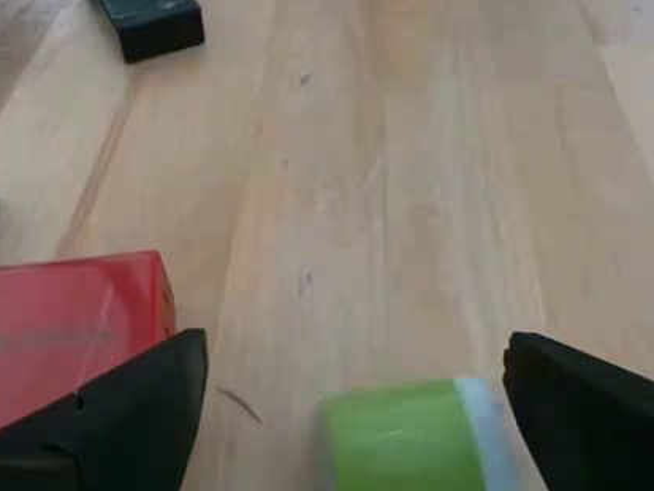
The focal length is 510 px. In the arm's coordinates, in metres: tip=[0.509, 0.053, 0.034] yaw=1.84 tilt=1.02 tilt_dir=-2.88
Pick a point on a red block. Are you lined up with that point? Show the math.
Red block: at (16, 346)
Going straight down, the gripper lands at: (347, 384)
Gap right in the image ≈ -0.072 m
Gap up in the image ≈ 0.001 m
Image right, in the arm's axes = (cos(yaw), sin(yaw)) = (cos(1.84), sin(1.84)) = (-0.266, 0.964)
Image up, in the arm's axes = (-sin(yaw), cos(yaw)) = (-0.964, -0.266)
Move = gap right · image right + gap up · image up = -0.072 · (-0.266, 0.964) + 0.001 · (-0.964, -0.266) = (0.018, -0.070) m
New position = tip + move = (0.509, 0.053) + (0.018, -0.070) = (0.527, -0.017) m
Length of the move = √(0.018² + (-0.070)²) = 0.072 m
Lined up (within 0.02 m)? 0.072 ≥ 0.02, so no
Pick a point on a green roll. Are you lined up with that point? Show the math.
Green roll: at (404, 458)
Going straight down, the gripper lands at: (347, 384)
Gap right in the image ≈ 0.010 m
Gap up in the image ≈ -0.018 m
Image right, in the arm's axes = (cos(yaw), sin(yaw)) = (cos(1.84), sin(1.84)) = (-0.266, 0.964)
Image up, in the arm's axes = (-sin(yaw), cos(yaw)) = (-0.964, -0.266)
Move = gap right · image right + gap up · image up = 0.010 · (-0.266, 0.964) + (-0.018) · (-0.964, -0.266) = (0.015, 0.014) m
New position = tip + move = (0.509, 0.053) + (0.015, 0.014) = (0.524, 0.067) m
Length of the move = √(0.015² + 0.014²) = 0.021 m
Lined up (within 0.02 m)? 0.021 ≥ 0.02, so no
